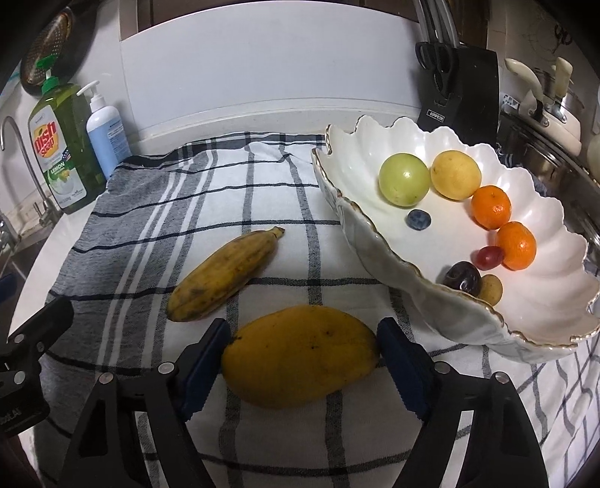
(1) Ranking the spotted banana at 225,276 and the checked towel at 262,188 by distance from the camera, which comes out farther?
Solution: Of the two, the spotted banana at 225,276 and the checked towel at 262,188, the farther is the checked towel.
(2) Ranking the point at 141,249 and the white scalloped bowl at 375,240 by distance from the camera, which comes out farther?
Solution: Of the two, the point at 141,249 and the white scalloped bowl at 375,240, the farther is the point at 141,249.
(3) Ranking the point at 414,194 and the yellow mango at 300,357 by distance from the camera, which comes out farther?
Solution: Of the two, the point at 414,194 and the yellow mango at 300,357, the farther is the point at 414,194.
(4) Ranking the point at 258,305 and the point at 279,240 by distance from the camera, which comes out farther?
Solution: Of the two, the point at 258,305 and the point at 279,240, the farther is the point at 279,240.
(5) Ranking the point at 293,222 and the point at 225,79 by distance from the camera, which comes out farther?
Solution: Of the two, the point at 293,222 and the point at 225,79, the farther is the point at 225,79.
